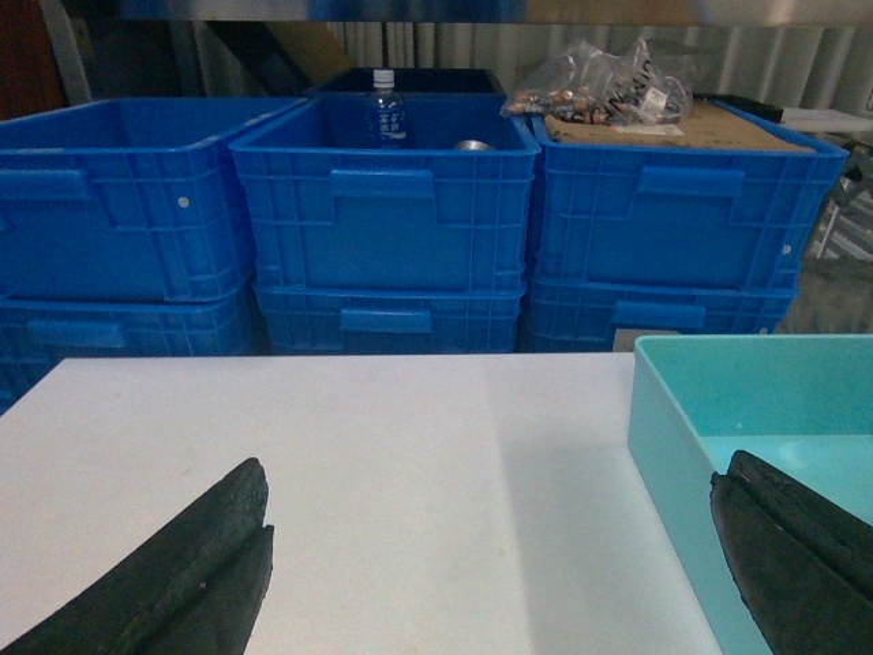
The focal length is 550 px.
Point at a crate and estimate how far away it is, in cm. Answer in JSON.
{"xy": [426, 217], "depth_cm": 57.8}
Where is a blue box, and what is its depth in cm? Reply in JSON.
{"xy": [711, 416], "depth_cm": 47.2}
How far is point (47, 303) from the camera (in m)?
0.594
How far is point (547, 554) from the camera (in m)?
0.378
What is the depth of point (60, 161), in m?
0.514
